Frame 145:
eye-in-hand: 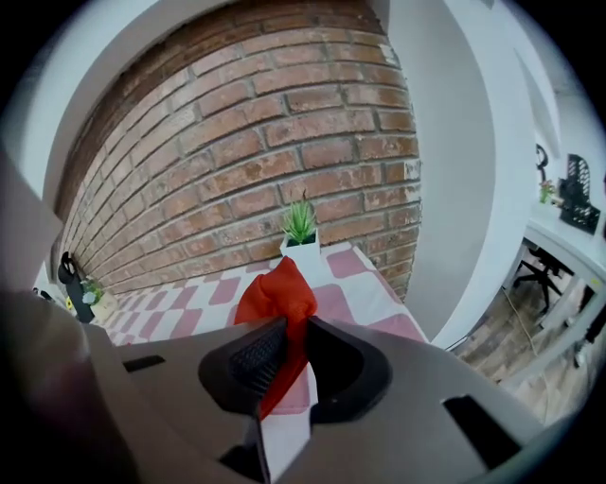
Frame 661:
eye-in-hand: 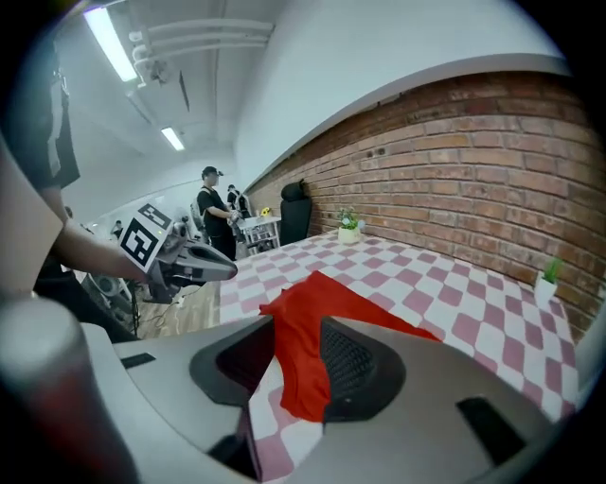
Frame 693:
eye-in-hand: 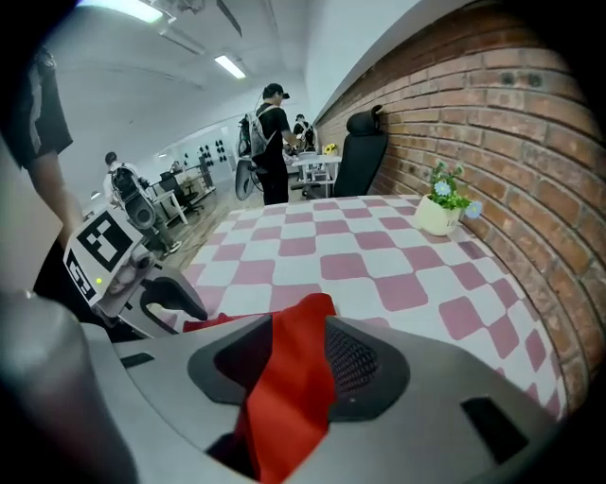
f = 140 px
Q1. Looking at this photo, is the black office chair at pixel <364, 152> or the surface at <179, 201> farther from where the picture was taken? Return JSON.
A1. {"value": "surface at <179, 201>"}

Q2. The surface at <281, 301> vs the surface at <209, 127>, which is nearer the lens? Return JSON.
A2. {"value": "surface at <281, 301>"}

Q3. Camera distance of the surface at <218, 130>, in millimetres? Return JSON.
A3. {"value_mm": 3369}

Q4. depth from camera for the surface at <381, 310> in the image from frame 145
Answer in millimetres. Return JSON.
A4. {"value_mm": 169}

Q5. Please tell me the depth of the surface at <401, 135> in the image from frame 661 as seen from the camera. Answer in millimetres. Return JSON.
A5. {"value_mm": 444}

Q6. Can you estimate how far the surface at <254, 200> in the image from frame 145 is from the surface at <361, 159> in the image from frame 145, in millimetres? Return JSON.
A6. {"value_mm": 247}

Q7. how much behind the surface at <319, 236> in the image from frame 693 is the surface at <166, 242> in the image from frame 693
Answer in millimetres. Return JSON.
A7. {"value_mm": 1475}

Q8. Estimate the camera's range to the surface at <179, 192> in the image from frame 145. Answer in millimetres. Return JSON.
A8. {"value_mm": 269}

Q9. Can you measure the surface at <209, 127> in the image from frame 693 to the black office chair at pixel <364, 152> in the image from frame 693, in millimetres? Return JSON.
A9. {"value_mm": 5177}

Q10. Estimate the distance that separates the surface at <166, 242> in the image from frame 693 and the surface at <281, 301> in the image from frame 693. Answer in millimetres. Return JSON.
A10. {"value_mm": 2654}

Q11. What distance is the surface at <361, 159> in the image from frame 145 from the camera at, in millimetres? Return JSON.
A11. {"value_mm": 267}

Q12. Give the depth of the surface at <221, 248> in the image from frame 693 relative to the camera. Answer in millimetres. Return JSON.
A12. {"value_mm": 357}

